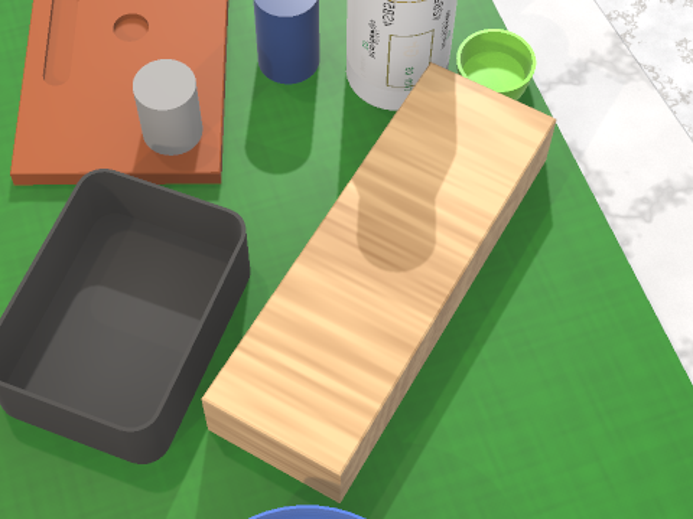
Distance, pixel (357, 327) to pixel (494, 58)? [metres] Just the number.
0.17
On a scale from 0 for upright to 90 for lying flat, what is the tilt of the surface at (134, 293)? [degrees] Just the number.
90
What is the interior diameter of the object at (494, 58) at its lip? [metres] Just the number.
0.03
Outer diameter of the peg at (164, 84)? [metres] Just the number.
0.03
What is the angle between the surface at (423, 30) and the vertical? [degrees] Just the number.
0
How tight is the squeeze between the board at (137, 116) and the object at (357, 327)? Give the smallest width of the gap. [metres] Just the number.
0.06
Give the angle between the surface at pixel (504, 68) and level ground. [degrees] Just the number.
0
